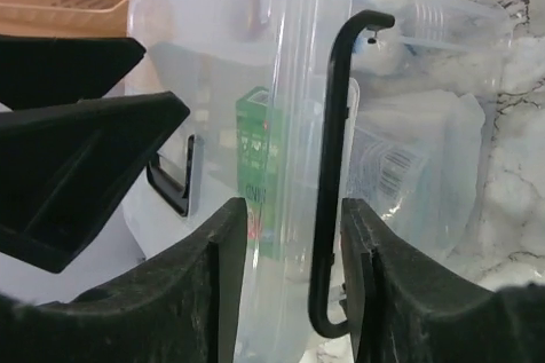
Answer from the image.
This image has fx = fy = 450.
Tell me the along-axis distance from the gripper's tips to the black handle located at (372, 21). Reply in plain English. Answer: Still 4.8 cm.
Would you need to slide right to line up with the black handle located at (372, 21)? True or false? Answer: True
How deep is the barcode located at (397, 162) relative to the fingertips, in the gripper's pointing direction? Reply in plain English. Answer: 5.6 cm from the fingertips.
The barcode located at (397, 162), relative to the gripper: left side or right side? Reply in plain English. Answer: Hmm, right.
